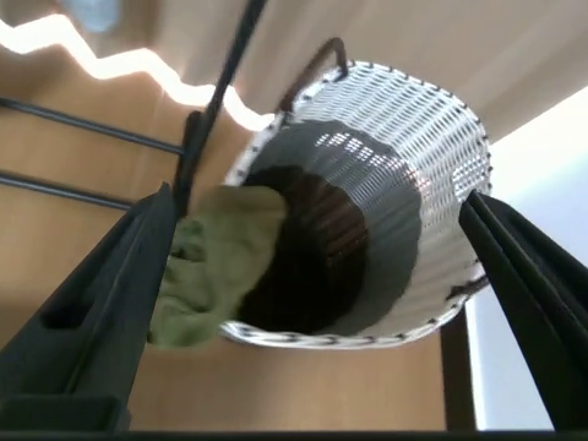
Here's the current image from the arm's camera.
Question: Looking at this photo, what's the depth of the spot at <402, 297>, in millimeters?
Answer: Approx. 589 millimeters

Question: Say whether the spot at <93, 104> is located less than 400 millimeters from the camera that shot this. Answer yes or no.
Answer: No

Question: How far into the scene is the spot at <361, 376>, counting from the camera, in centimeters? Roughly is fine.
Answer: Approx. 85 centimeters

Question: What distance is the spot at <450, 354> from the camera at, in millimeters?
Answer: Approx. 920 millimeters

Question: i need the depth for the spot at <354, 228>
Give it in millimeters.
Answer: Approx. 804 millimeters

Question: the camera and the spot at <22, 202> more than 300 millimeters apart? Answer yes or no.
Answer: Yes

